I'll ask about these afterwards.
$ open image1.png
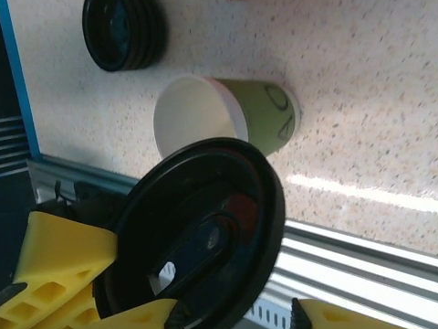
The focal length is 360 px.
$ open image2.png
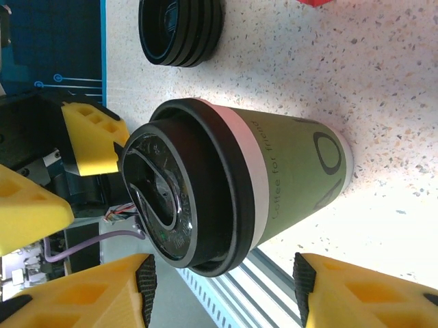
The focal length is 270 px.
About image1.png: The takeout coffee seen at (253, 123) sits 26 cm from the camera.
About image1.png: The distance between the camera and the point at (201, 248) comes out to 15 cm.
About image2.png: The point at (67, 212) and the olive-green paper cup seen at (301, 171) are 12 cm apart.
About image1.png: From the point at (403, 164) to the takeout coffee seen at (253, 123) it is 13 cm.
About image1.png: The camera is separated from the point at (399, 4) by 25 cm.
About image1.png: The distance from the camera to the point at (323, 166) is 32 cm.
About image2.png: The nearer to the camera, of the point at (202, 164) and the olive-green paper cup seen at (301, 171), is the point at (202, 164).
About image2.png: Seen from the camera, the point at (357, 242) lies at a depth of 18 cm.
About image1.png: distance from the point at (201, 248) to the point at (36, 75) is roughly 63 cm
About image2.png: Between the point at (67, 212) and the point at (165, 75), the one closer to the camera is the point at (67, 212).
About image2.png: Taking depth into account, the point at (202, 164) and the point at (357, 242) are 14 cm apart.
